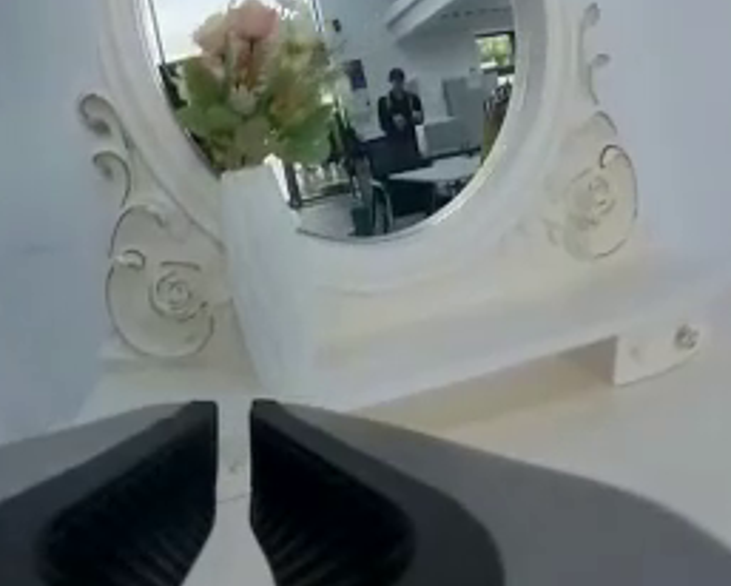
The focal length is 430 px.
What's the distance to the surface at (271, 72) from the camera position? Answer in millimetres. ~293 mm.
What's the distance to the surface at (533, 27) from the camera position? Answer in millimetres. ~455 mm.
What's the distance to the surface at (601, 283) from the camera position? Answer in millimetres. ~539 mm.
